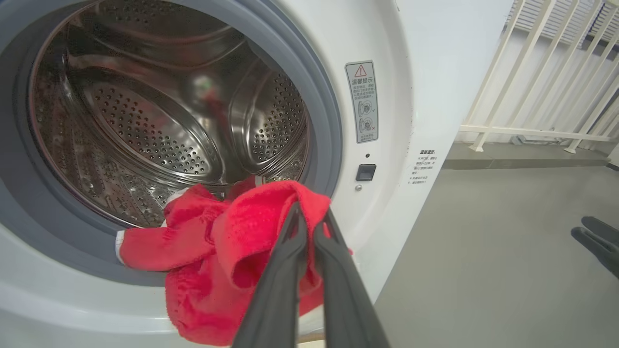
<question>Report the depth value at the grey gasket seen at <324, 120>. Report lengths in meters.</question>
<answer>0.229 meters.</answer>
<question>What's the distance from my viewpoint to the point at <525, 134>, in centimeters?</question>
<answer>163.8 centimeters.</answer>
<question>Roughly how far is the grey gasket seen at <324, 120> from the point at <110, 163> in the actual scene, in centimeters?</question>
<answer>51.9 centimeters.</answer>
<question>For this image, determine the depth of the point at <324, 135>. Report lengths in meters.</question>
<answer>0.239 meters.</answer>
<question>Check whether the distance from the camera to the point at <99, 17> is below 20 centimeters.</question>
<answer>No.</answer>
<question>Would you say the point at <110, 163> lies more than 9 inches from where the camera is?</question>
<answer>Yes.</answer>
